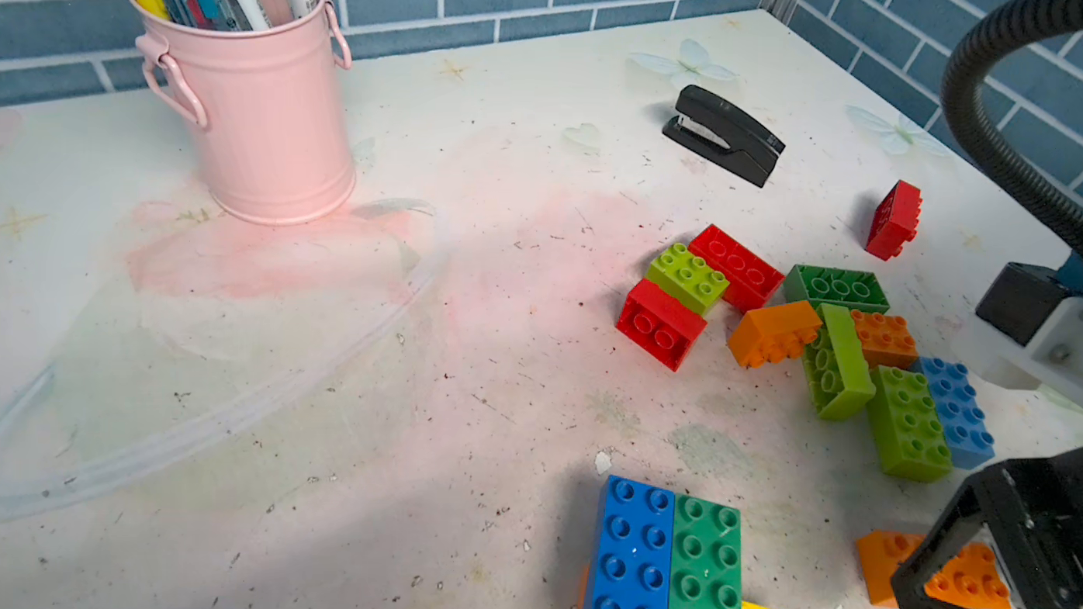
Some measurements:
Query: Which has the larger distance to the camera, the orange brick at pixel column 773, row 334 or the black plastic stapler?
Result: the black plastic stapler
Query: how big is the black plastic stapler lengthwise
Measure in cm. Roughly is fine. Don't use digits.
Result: ten centimetres
